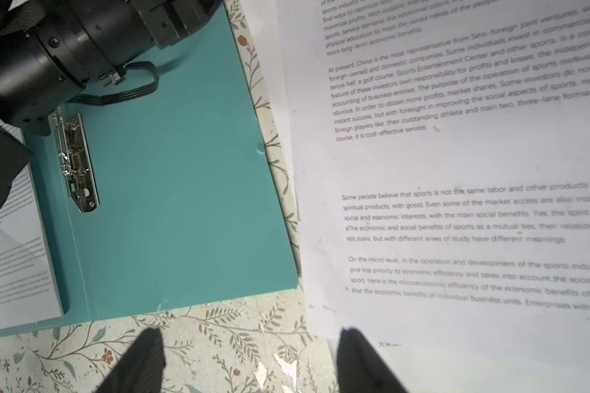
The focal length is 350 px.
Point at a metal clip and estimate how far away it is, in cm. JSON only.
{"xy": [69, 130], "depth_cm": 37.5}
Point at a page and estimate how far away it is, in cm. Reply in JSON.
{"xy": [526, 111], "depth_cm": 18.4}
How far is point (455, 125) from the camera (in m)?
0.20
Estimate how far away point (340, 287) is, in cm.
23.6
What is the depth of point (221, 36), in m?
0.28
